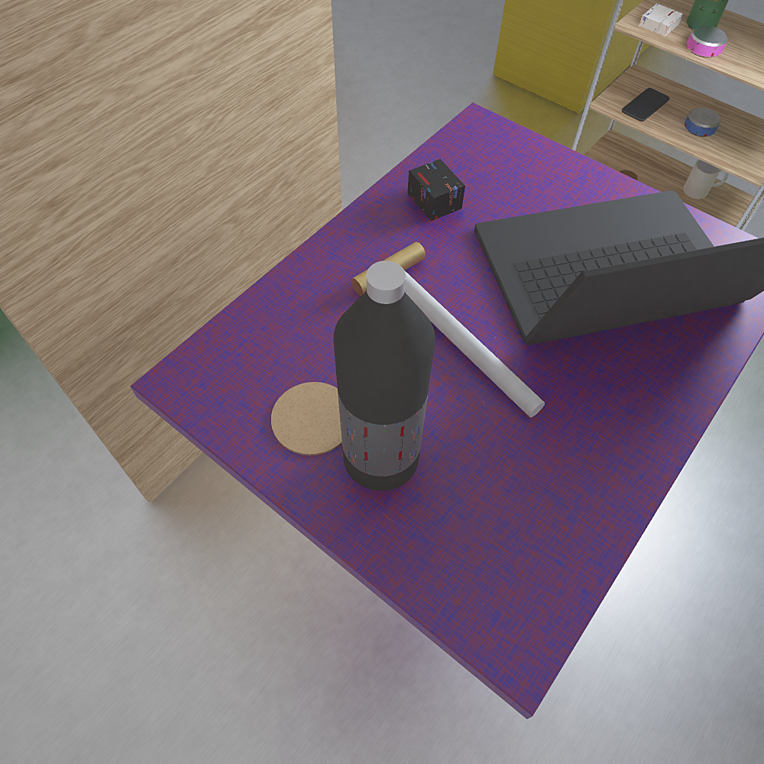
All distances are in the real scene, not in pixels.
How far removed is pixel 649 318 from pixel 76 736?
1.388 metres

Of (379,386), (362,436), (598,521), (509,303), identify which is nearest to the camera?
(379,386)

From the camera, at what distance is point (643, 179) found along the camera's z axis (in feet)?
6.528

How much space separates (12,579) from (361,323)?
1.426m

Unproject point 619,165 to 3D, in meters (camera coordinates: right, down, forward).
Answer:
(0.736, -0.672, 2.022)

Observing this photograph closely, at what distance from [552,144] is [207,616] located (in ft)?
4.042

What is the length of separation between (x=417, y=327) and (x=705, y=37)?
1.478 m

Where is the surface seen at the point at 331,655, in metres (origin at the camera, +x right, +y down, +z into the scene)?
(-0.114, 0.613, 1.459)

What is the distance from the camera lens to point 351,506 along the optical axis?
2.380 ft

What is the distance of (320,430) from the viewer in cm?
77.1

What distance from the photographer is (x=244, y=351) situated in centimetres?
83.7

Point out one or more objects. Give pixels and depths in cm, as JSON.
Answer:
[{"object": "coaster", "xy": [308, 419], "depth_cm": 78.0}, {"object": "box", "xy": [435, 189], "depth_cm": 93.8}]

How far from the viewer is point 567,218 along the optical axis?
0.957 meters

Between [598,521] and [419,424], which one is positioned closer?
[419,424]

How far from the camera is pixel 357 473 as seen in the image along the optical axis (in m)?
0.715

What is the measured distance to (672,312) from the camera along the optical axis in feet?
2.812

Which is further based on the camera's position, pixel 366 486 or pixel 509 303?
pixel 509 303

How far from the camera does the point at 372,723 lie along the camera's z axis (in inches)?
54.62
